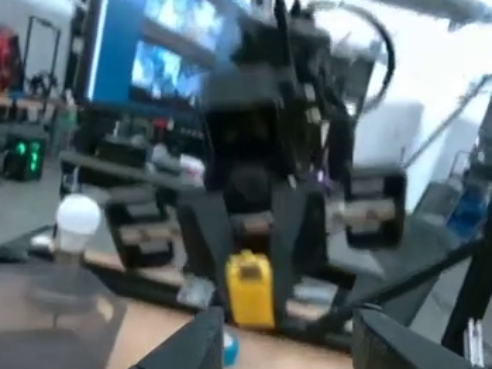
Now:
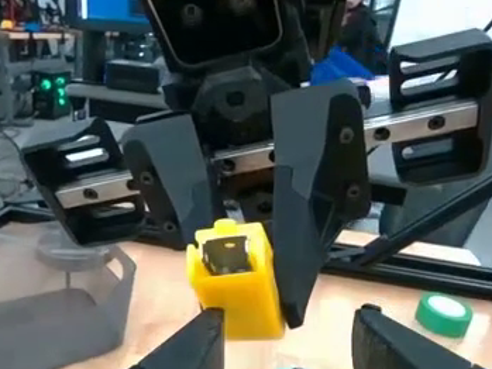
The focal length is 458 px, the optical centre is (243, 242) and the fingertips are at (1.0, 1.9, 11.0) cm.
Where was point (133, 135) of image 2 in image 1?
[185, 200]
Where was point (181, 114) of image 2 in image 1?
[214, 191]
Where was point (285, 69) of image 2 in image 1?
[282, 170]
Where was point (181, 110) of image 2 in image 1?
[213, 188]
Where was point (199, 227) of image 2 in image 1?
[230, 254]
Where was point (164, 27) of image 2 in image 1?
[211, 139]
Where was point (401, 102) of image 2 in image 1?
[350, 198]
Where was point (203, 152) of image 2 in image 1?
[228, 217]
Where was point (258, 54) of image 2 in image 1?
[267, 160]
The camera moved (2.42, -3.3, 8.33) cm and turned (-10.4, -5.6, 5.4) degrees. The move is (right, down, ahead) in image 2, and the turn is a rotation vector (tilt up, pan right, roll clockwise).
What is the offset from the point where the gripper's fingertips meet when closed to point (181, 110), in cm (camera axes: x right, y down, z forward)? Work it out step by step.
Match in image 1: (213, 188)
Lens distortion: small
Corrected for the turn = (213, 188) rotated by (10.4, 5.6, -5.4) degrees = (248, 102)
Parallax in x = 248 - 181 = 67 px
Pixels from centre = 248 - 243 = 5 px
Depth = (focal length · move right - pixels from centre · move ahead) / parallax = (458 · 2.42 - 5 · 8.33) / 67 = (1108.36 - 41.65) / 67 = 1066.71 / 67 = 15.9 cm
Right of the camera = (x - centre x) · depth / focal length = (181 - 243) · 15.9 / 458 = -2.2 cm
Down from the camera = (y - centre y) · depth / focal length = (110 - 242) · 15.9 / 458 = -4.6 cm
From the fingertips = (right, down, depth) - fingertips = (-2.2, -4.6, 15.9) - (1.0, 1.9, 11.0) = (-3.2, -6.5, 4.9) cm
Would the fingertips close on that exact spot? no
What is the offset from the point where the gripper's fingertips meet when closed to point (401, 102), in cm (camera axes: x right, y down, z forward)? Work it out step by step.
Match in image 1: (350, 198)
Lens distortion: small
Corrected for the turn = (350, 198) rotated by (10.4, 5.6, -5.4) degrees = (394, 96)
Parallax in x = 394 - 401 = -7 px, too small to triangulate
Depth ≈ 17.6 cm
Right of the camera = (x - centre x) · depth / focal length = (401 - 243) · 17.6 / 458 = 6.1 cm
Down from the camera = (y - centre y) · depth / focal length = (102 - 242) · 17.6 / 458 = -5.4 cm
From the fingertips = (right, down, depth) - fingertips = (6.1, -5.4, 17.6) - (1.0, 1.9, 11.0) = (5.1, -7.3, 6.6) cm
Would the fingertips close on that exact spot? no
